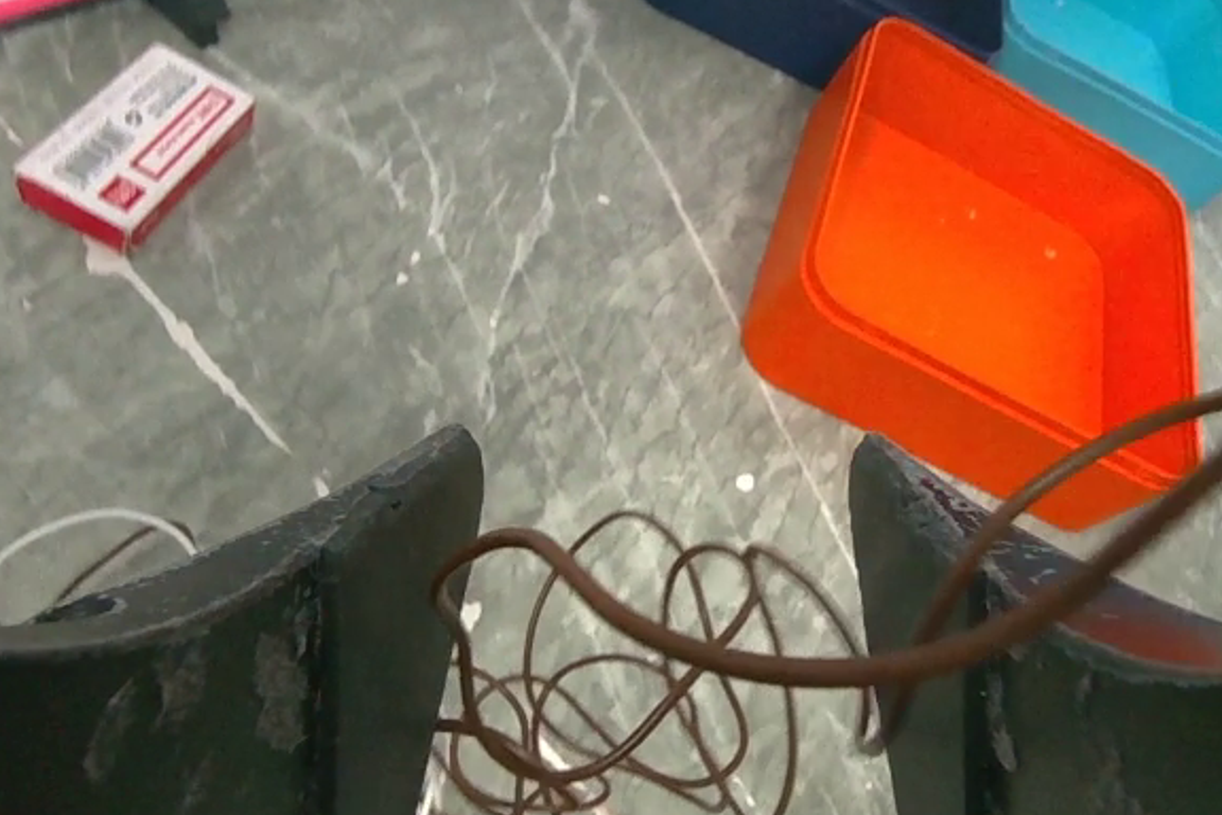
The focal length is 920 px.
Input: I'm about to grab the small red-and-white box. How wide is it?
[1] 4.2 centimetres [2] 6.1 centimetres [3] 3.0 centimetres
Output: 1
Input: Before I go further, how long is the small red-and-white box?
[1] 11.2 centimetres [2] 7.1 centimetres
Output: 2
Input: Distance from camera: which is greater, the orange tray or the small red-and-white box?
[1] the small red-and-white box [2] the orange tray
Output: 2
